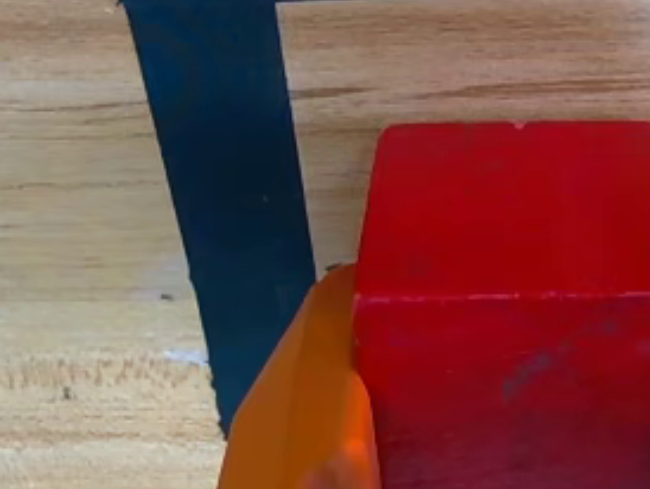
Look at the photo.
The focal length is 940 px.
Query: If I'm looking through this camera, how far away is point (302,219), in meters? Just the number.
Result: 0.145
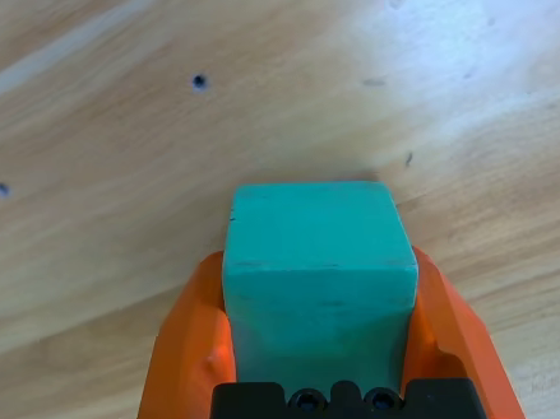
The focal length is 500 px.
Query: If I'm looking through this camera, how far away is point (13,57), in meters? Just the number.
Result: 0.126
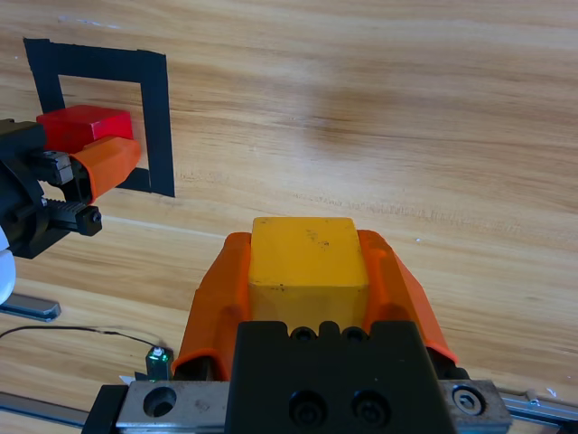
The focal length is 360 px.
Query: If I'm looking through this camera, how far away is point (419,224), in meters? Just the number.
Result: 0.254
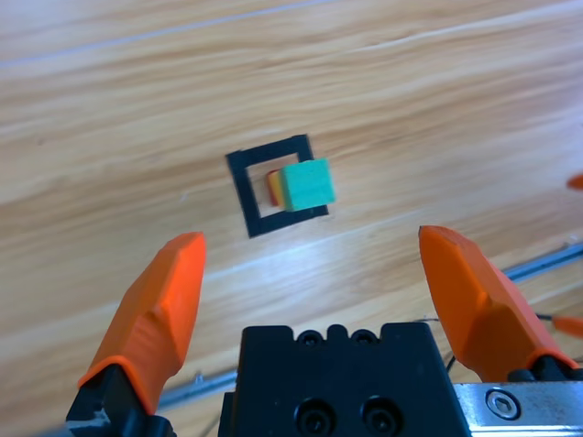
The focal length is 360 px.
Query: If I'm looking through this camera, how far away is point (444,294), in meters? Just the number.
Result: 0.116
